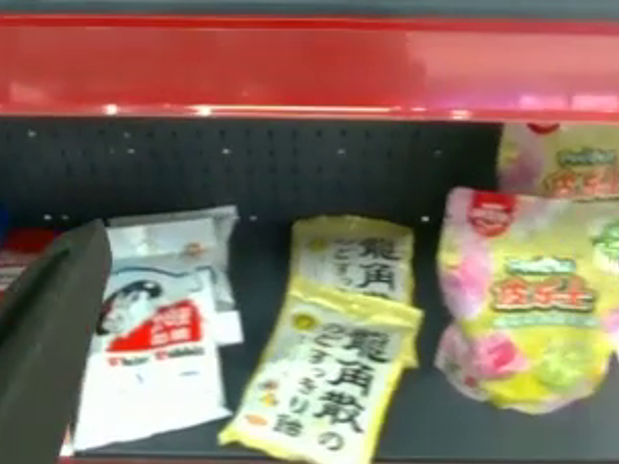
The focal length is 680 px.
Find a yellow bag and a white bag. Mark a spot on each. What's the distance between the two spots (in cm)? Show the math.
Yellow bag: pixel (336, 360), depth ~ 62.9 cm
White bag: pixel (158, 328), depth ~ 63.3 cm
Difference in the image plane ~ 16.9 cm
Depth difference = 63.3 - 62.9 = 0.4 cm
Straight-line distance = sqrt(difference in the image plane**2 + depth difference**2) = sqrt(16.9**2 + 0.4**2) = 16.9 cm
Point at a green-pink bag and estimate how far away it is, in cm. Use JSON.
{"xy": [548, 299], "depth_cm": 54.7}
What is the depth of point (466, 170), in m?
0.715
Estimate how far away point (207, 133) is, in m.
0.690
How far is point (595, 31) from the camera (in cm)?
26.7
